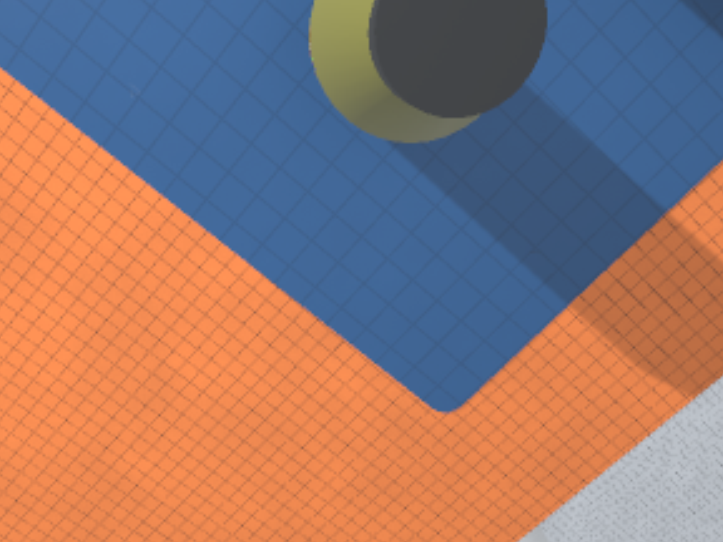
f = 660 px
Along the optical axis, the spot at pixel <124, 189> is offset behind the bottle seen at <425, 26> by 171 millimeters.
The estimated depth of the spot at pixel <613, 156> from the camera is 302 millimeters.
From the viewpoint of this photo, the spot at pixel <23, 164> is 282 millimeters away.
